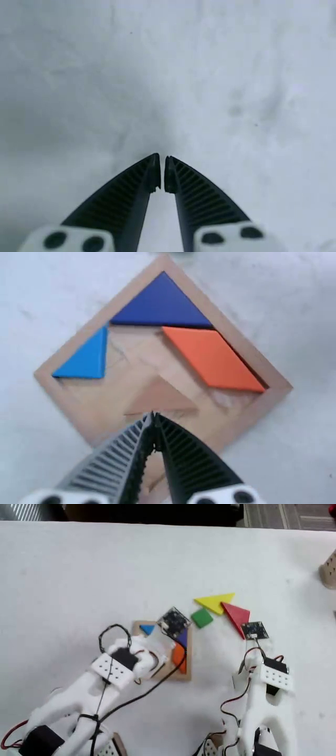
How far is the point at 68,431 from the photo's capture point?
16.5 centimetres

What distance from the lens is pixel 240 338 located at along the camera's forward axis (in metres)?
0.148

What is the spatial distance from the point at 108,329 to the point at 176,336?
4.9 centimetres

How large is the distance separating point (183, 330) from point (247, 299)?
0.047m

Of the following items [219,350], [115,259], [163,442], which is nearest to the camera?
[163,442]

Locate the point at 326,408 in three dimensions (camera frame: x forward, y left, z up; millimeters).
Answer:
(146, -98, -19)

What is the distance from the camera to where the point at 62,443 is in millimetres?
166

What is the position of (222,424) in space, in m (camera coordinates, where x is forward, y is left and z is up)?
(0.153, -0.035, -0.029)

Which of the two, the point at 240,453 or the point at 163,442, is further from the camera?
the point at 240,453

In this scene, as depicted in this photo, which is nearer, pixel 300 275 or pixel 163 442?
pixel 163 442

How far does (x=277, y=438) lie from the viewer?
149 millimetres

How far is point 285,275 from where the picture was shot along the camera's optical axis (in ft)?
0.501

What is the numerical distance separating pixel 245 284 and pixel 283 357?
0.054 meters

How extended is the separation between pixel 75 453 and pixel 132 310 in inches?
4.15

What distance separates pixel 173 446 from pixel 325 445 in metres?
0.104

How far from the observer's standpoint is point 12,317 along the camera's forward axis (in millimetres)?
175

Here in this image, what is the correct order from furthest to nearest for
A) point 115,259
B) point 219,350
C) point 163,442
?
point 115,259, point 219,350, point 163,442

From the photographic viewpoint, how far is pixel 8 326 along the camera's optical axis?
0.175 meters

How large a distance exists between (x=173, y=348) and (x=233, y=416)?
5.9 centimetres

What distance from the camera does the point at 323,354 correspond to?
14.8 cm

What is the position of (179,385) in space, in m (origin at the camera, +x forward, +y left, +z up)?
(0.156, -0.008, -0.005)

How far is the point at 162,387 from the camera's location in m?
0.158
